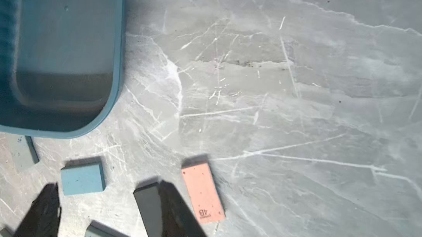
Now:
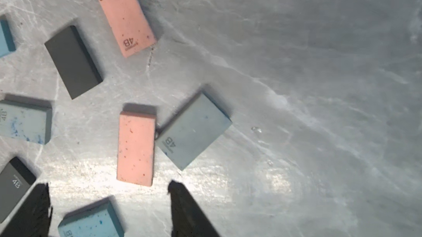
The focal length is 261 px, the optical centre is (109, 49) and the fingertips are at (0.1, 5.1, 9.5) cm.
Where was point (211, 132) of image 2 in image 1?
out of view
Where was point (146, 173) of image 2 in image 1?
out of view
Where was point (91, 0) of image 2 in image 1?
[173, 166]
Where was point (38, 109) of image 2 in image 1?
out of view
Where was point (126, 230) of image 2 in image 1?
out of view
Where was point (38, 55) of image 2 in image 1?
[124, 196]
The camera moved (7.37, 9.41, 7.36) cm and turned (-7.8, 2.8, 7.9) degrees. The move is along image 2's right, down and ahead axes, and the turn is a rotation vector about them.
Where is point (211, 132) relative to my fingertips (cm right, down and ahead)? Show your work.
Same point in image 1: out of view, so can't triangulate
Estimated depth ~ 16.6 cm
Right of the camera ~ 6.5 cm
Down from the camera ~ 4.9 cm
From the fingertips = (right, down, depth) - fingertips = (6.5, 4.9, 16.6) - (0.1, 5.1, 9.5) = (6.4, -0.2, 7.1) cm
Is that point where the fingertips would close? no
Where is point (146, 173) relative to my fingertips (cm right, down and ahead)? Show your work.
Same point in image 1: out of view, so can't triangulate
Estimated depth ~ 17.8 cm
Right of the camera ~ 2.5 cm
Down from the camera ~ 7.9 cm
From the fingertips = (right, down, depth) - fingertips = (2.5, 7.9, 17.8) - (0.1, 5.1, 9.5) = (2.4, 2.8, 8.3) cm
Is that point where the fingertips would close? no
